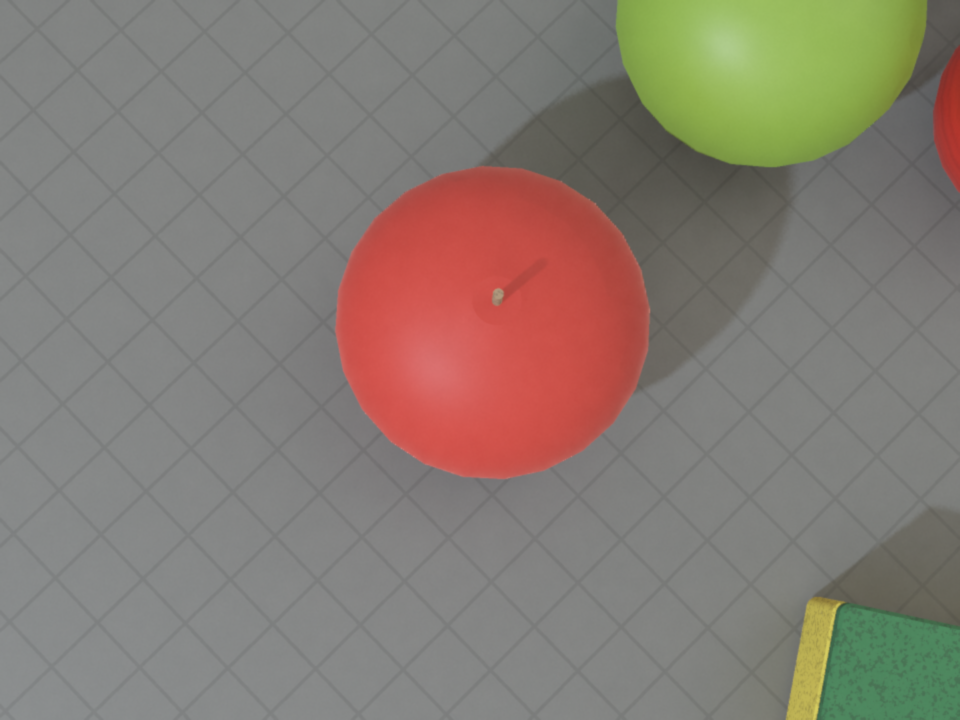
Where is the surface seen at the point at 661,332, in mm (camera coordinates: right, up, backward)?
(53, 8, -423)

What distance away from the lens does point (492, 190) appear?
0.359 m

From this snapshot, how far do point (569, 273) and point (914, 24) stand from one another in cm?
11.3

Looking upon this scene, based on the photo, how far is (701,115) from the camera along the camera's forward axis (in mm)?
377

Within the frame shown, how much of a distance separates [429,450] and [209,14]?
15.9 cm

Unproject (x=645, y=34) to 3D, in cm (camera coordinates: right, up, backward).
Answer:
(4.3, 8.5, -37.7)

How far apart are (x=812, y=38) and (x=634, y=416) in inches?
4.75

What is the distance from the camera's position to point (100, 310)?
1.381 feet

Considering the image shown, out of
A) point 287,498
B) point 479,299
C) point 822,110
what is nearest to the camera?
point 479,299

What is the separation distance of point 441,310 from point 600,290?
40 millimetres

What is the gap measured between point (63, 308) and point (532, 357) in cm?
15.4

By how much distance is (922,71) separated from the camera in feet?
1.424

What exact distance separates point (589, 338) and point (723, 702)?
0.127 meters

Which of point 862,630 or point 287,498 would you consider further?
point 287,498

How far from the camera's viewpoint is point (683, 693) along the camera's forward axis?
41.2 cm

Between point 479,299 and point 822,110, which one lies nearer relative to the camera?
point 479,299

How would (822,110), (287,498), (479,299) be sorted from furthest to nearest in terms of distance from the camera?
(287,498) → (822,110) → (479,299)

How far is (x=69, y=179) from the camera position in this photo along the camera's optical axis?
1.395 feet

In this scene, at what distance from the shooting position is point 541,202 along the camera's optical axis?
0.358 m

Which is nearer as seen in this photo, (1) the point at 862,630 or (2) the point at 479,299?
(2) the point at 479,299

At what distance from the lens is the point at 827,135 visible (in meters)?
0.378

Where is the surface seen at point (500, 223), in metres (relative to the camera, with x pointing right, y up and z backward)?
(0.005, 0.033, -0.352)

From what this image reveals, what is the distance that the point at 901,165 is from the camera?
0.430 metres
